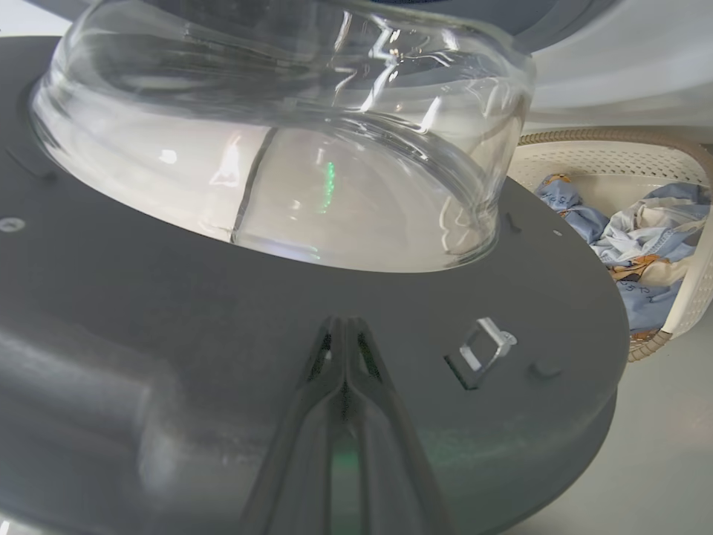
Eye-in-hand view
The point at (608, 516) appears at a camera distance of 51 centimeters.
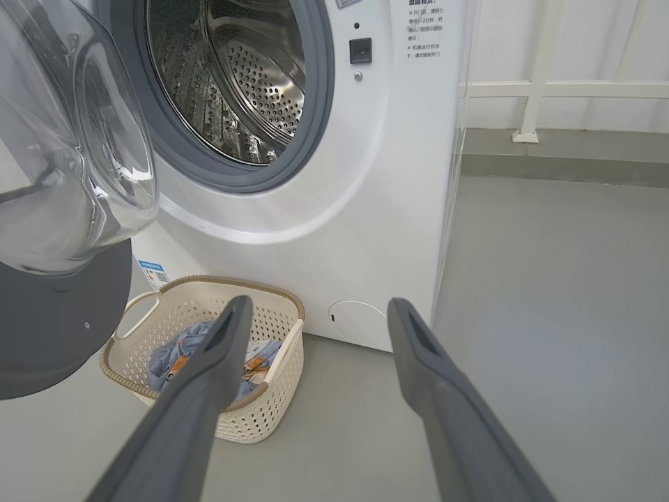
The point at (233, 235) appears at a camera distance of 54 centimeters.
